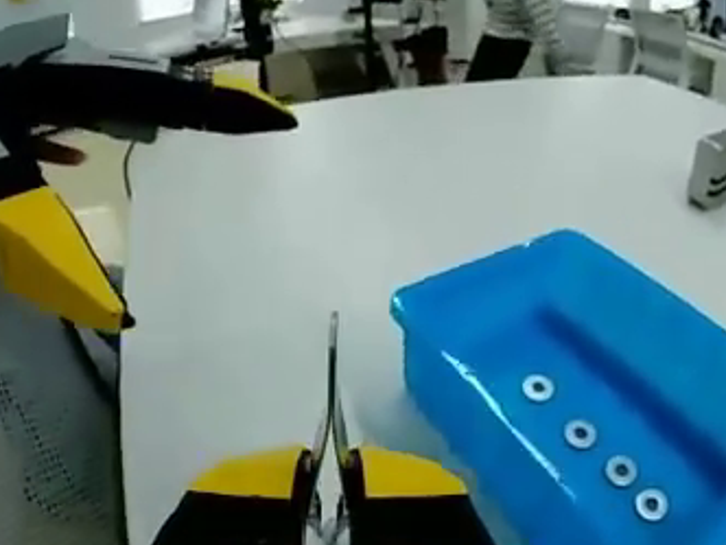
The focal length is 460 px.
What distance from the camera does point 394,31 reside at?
1.93 meters

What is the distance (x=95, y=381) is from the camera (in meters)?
0.22

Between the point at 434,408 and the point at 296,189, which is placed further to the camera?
the point at 296,189

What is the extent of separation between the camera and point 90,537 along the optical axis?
151 mm

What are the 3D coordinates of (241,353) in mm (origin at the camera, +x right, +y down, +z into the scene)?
(-66, 45, 246)

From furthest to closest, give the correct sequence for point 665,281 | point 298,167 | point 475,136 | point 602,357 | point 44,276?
point 475,136
point 298,167
point 665,281
point 602,357
point 44,276

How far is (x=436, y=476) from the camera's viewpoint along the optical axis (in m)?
0.09

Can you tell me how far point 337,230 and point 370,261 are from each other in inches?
1.93

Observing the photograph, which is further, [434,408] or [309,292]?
[309,292]

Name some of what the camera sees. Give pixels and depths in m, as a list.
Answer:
- container (670,506): 0.146 m

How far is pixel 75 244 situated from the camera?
111 mm

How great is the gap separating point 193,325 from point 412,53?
2223mm

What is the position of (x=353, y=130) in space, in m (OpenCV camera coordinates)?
(-0.011, -0.178, 0.563)

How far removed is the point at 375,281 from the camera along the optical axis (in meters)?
0.30

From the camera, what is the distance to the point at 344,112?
2.070 feet

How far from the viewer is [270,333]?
26.0cm

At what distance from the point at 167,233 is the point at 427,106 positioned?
44.8 centimetres

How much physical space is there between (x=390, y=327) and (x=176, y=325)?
0.13 m
